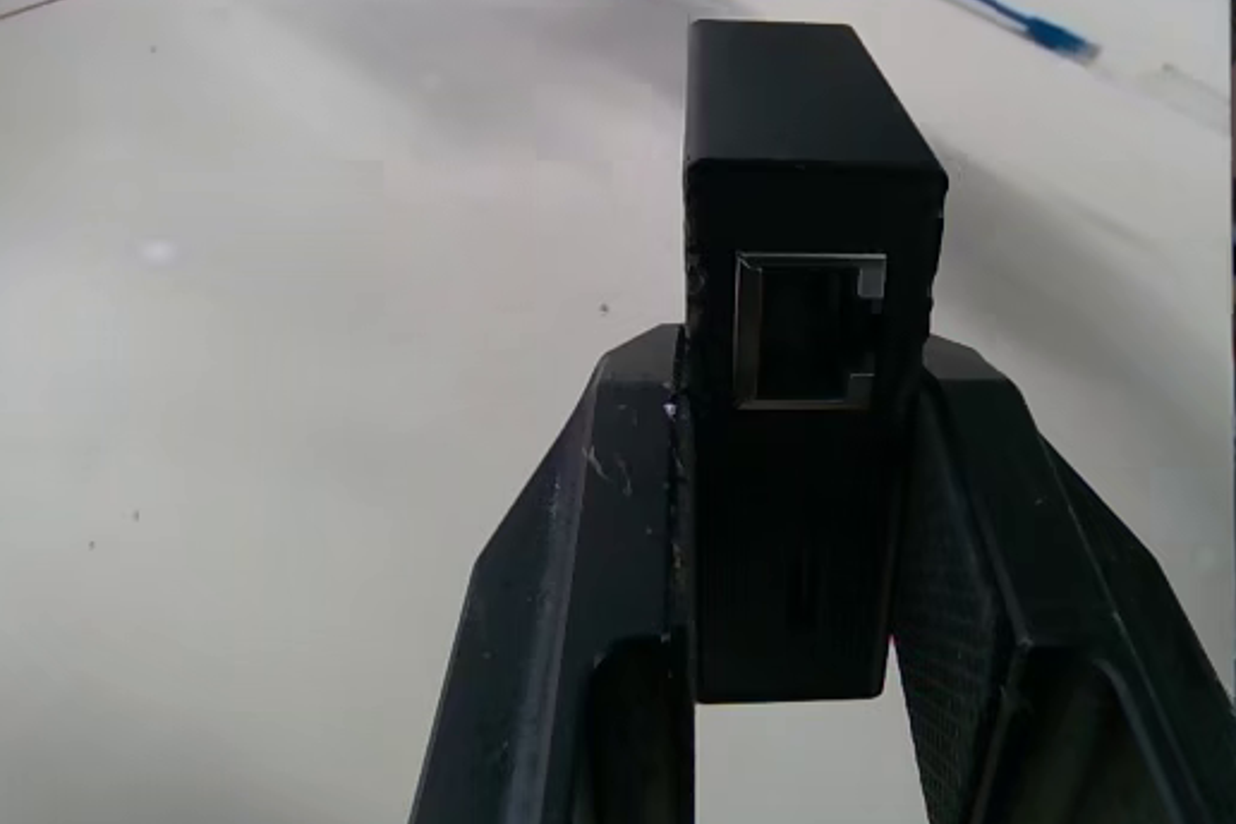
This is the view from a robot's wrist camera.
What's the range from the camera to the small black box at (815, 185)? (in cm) 7.3
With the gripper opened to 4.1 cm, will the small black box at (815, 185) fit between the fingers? Yes
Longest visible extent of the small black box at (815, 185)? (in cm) 7.0
